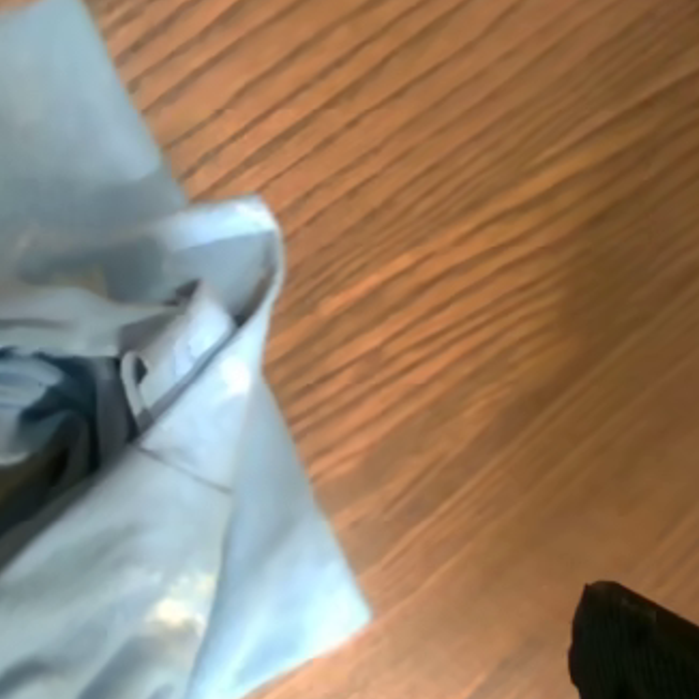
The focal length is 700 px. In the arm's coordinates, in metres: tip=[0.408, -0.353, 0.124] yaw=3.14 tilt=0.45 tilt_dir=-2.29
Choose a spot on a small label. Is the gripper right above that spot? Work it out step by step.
Small label: at (172, 357)
Spot straight below the gripper: (149, 467)
Offset right in the picture ≈ 0.006 m
Offset up in the picture ≈ 0.026 m
Picture right, in the arm's axes = (cos(yaw), sin(yaw)) = (cos(3.14), sin(3.14)) = (-1.000, 0.002)
Picture up, in the arm's axes = (-sin(yaw), cos(yaw)) = (-0.002, -1.000)
Move = offset right × picture right + offset up × picture up = 0.006 × (-1.000, 0.002) + 0.026 × (-0.002, -1.000) = (-0.006, -0.026) m
New position = tip + move = (0.408, -0.353) + (-0.006, -0.026) = (0.402, -0.379) m
Distance to move = √((-0.006)² + (-0.026)²) = 0.027 m
Lined up (within 0.02 m)? 0.027 ≥ 0.02, so no
